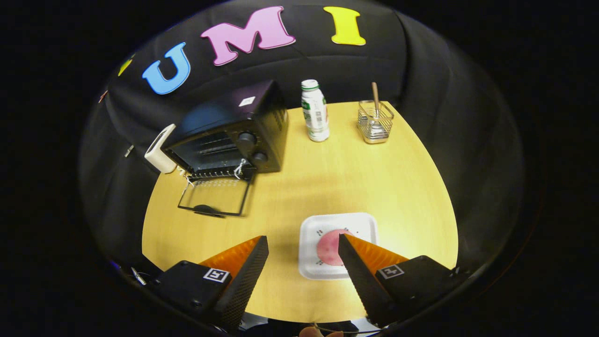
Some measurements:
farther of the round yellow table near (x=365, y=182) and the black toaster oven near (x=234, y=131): the round yellow table
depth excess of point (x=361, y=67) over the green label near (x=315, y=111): 14.7 cm
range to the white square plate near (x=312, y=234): 28.5 cm
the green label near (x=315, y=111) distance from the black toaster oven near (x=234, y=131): 19.2 cm
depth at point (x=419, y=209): 26.0 cm
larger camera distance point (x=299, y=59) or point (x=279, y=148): point (x=299, y=59)
